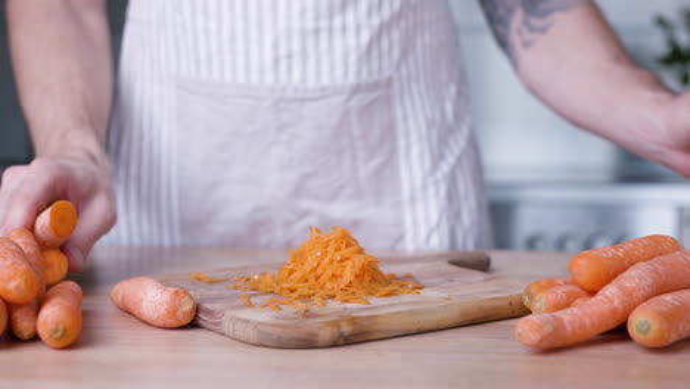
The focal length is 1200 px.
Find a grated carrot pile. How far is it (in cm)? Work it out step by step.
Position in the image: (326, 274)
Opposite edges: (235, 279), (410, 274)
Apparent size = √((410 - 235)² + (279 - 274)²) = 175 px
Physical size ≈ 17.0 cm
Distance from the camera = focal length · physical size / apparent size = 1200 · 17.0 / 175 = 116.6 cm
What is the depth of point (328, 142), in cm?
156.9
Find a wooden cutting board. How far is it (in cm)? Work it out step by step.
Position in the image: (356, 319)
Opposite edges: (158, 277), (521, 298)
Apparent size = √((521 - 158)² + (298 - 277)²) = 364 px
Physical size ≈ 32.8 cm
Distance from the camera = focal length · physical size / apparent size = 1200 · 32.8 / 364 = 108.1 cm
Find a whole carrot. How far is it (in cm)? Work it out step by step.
Position in the image: (618, 260)
Opposite edges: (571, 276), (674, 239)
Apparent size = √((674 - 571)² + (276 - 239)²) = 109 px
Physical size ≈ 10.0 cm
Distance from the camera = focal length · physical size / apparent size = 1200 · 10.0 / 109 = 110.1 cm
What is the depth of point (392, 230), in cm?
160.7
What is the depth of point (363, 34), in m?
1.570
